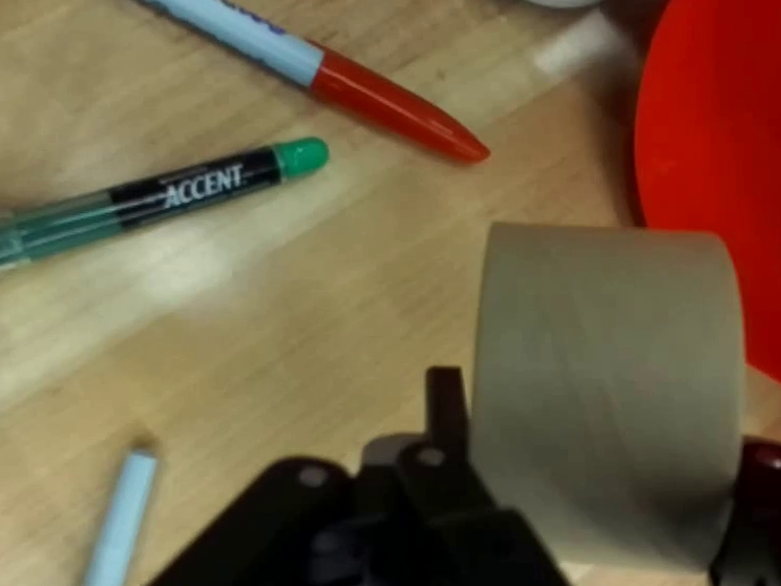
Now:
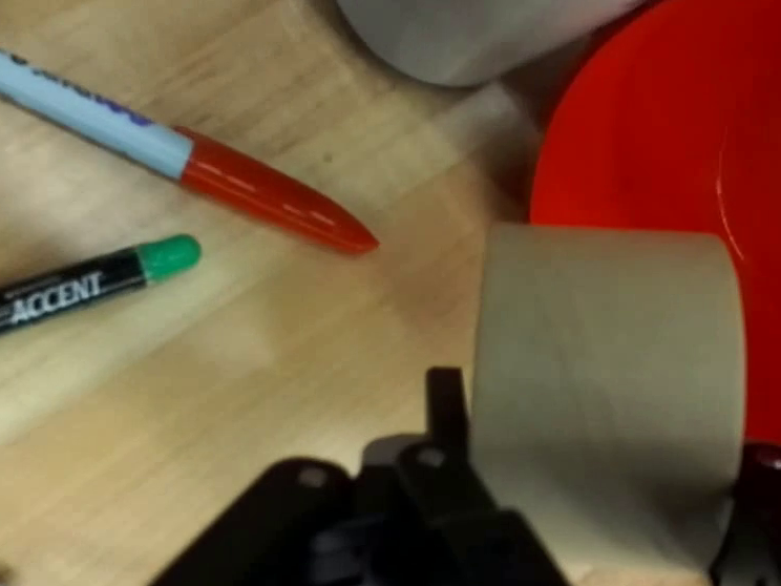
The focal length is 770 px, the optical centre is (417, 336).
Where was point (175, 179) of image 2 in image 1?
[306, 87]
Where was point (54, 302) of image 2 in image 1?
[201, 191]
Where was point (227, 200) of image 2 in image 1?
[354, 104]
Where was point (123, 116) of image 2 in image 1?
[263, 25]
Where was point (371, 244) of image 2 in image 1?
[479, 157]
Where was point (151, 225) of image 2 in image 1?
[286, 127]
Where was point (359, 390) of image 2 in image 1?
[469, 294]
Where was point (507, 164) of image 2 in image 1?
[609, 86]
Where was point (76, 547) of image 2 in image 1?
[213, 423]
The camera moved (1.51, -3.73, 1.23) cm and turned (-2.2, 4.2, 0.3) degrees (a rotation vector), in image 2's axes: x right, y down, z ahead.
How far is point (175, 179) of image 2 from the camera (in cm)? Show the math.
Match in image 1: (306, 87)
Lens distortion: small
Corrected for the turn = (306, 87) rotated by (2.2, -4.2, -0.3) degrees = (244, 51)
Parallax in y = 51 - 179 = -128 px
Pixels from centre = 51 - 336 = -285 px
Depth = (focal length * move down - pixels from centre * move ahead) / parallax = (770 * (-3.73) - (-285) * 1.23) / (-128) = (-2872.1 - (-350.55)) / (-128) = -2521.55 / (-128) = 19.7 cm
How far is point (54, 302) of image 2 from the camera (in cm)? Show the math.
Match in image 1: (201, 191)
Lens distortion: small
Corrected for the turn = (201, 191) rotated by (2.2, -4.2, -0.3) degrees = (136, 158)
Parallax in y = 158 - 302 = -144 px
Pixels from centre = 158 - 336 = -178 px
Depth = (focal length * move down - pixels from centre * move ahead) / parallax = (770 * (-3.73) - (-178) * 1.23) / (-144) = (-2872.1 - (-218.94)) / (-144) = -2653.16 / (-144) = 18.4 cm
